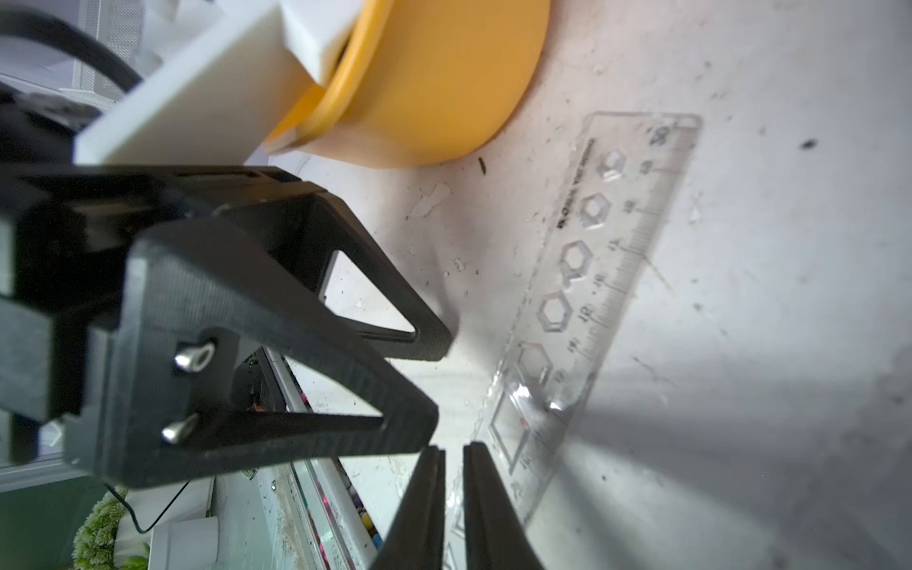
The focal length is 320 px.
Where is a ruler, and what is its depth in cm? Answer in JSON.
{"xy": [631, 151], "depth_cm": 8.9}
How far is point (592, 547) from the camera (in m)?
0.089
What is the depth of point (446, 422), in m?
0.140
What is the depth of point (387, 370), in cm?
9.2
